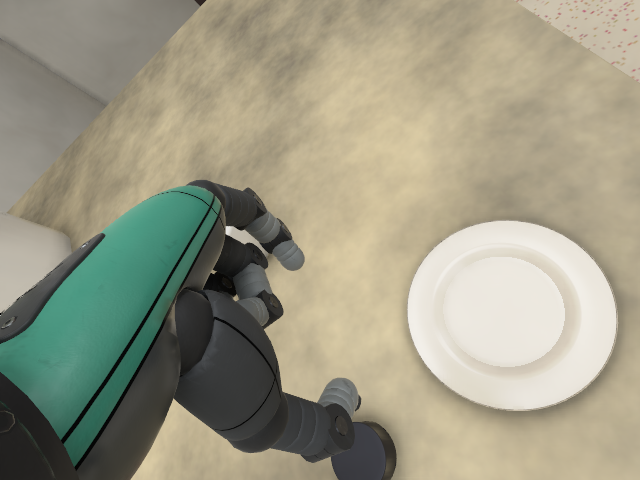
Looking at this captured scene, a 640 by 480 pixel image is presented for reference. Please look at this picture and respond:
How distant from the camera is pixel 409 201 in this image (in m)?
0.41

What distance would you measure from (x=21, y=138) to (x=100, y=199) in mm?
1874

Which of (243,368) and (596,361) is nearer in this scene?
(243,368)

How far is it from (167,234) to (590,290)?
1.025 ft

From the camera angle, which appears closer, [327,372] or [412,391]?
[412,391]

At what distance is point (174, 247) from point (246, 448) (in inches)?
2.63

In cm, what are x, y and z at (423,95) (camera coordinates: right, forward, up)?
(12.6, 45.6, 17.6)

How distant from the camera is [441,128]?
1.397 ft

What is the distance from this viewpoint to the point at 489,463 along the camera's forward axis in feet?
0.96

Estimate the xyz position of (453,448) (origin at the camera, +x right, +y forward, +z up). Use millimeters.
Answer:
(110, 311, -172)

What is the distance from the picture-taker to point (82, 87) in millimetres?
2900

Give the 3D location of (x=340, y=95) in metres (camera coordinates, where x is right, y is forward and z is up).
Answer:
(0.029, 0.537, 0.207)

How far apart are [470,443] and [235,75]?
0.69 m

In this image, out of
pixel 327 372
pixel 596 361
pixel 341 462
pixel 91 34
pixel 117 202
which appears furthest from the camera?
pixel 91 34

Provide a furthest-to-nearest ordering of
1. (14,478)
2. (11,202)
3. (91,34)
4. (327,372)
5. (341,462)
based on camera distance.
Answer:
(91,34)
(11,202)
(327,372)
(341,462)
(14,478)

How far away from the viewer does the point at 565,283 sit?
0.985 ft

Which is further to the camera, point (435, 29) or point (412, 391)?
point (435, 29)

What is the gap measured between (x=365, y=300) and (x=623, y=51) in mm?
1394

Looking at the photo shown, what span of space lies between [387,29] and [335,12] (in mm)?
131

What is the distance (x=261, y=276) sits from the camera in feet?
0.58

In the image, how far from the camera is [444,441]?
316 mm

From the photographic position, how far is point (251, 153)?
1.978 feet

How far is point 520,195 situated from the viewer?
353 millimetres
